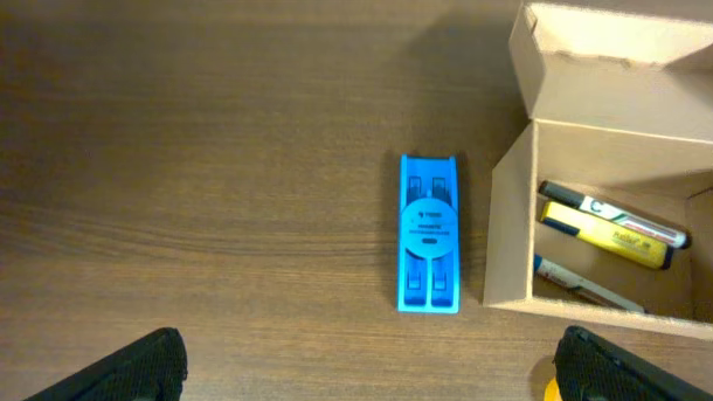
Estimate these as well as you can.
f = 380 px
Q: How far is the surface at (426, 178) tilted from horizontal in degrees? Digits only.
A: 9
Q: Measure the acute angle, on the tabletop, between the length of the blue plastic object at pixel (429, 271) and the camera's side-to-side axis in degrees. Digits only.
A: 87
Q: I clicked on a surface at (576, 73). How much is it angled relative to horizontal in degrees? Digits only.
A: 27
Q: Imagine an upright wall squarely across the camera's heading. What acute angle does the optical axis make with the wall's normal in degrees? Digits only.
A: 72
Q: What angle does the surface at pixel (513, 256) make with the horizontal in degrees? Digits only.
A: 89
